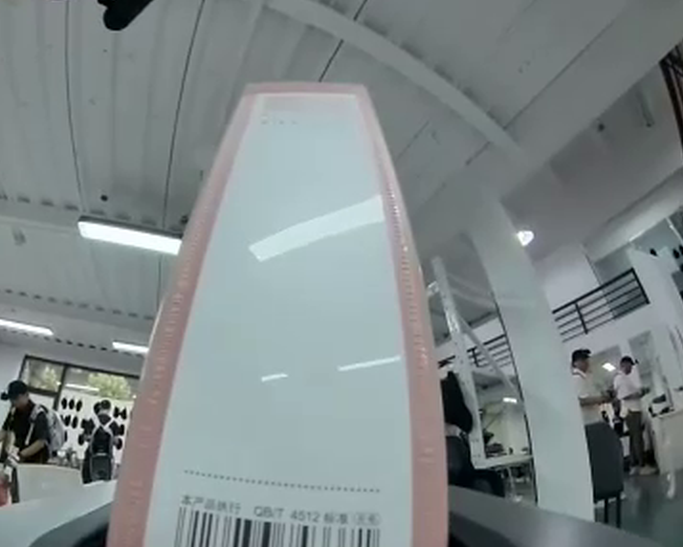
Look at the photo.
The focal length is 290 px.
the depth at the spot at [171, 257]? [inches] Estimated at 99.3 in.
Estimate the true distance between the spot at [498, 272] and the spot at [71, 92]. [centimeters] About 278.4 cm apart.
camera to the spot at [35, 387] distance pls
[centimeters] 305.7 cm or so.
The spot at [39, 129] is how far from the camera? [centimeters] Around 125.2 cm.
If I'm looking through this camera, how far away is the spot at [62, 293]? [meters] Roughly 2.633 m.
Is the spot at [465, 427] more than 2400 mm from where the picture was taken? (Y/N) N
